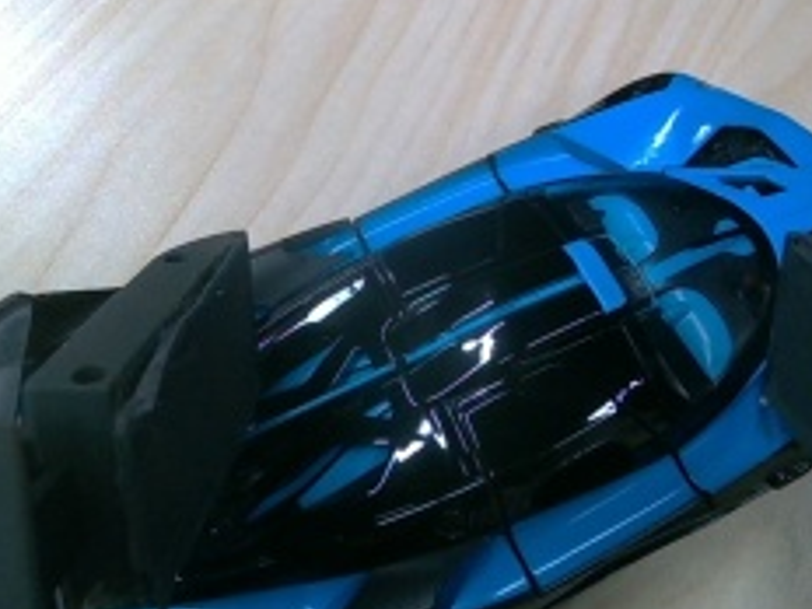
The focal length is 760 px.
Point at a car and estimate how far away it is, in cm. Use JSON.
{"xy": [516, 418], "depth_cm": 10.2}
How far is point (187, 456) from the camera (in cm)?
7.1
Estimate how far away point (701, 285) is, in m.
0.113
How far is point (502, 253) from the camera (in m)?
0.113
